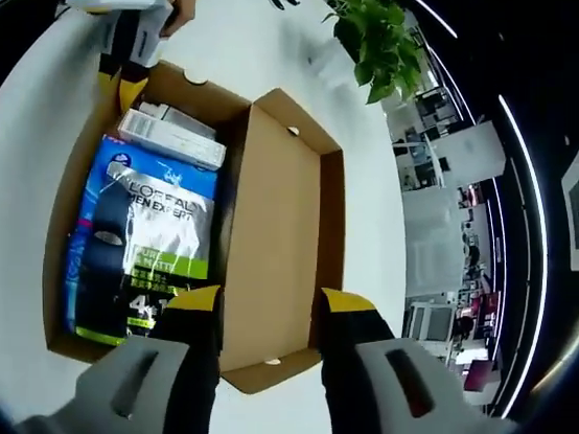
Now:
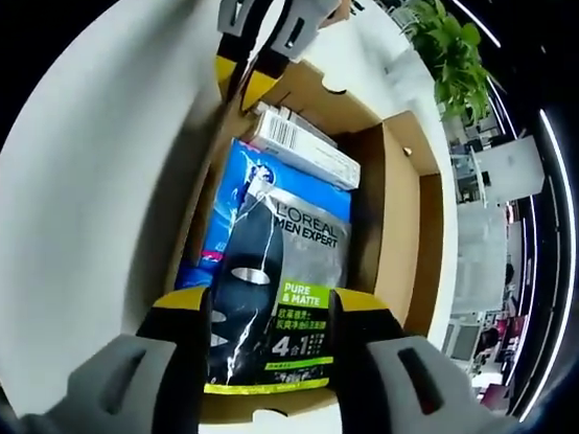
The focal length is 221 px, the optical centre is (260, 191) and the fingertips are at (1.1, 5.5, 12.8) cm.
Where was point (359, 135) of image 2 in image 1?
[234, 120]
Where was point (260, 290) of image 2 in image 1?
[116, 250]
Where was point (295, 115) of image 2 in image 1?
[172, 110]
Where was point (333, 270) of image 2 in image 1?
[188, 240]
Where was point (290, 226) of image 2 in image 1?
[140, 200]
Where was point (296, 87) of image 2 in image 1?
[166, 85]
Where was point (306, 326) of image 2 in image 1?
[162, 289]
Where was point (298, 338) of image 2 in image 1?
[155, 299]
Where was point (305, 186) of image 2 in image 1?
[161, 168]
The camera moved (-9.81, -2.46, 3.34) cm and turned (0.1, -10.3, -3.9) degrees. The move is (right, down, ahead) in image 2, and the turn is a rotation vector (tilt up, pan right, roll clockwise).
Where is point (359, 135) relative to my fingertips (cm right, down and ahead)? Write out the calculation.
Same point in image 1: (234, 120)
Lens distortion: too large to triangulate
Estimated depth ≈ 24.4 cm
Right of the camera ≈ 11.9 cm
Down from the camera ≈ -6.8 cm
From the fingertips = (right, down, depth) − fingertips = (11.9, -6.8, 24.4) − (1.1, 5.5, 12.8) = (10.8, -12.3, 11.6) cm
Would the fingertips close on that exact spot? no
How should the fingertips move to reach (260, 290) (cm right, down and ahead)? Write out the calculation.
Same point in image 1: (116, 250)
Lens distortion: too large to triangulate
Estimated depth ≈ 14.0 cm
Right of the camera ≈ 0.0 cm
Down from the camera ≈ 6.8 cm
From the fingertips = (right, down, depth) − fingertips = (0.0, 6.8, 14.0) − (1.1, 5.5, 12.8) = (-1.1, 1.3, 1.2) cm
Would the fingertips close on that exact spot? maybe
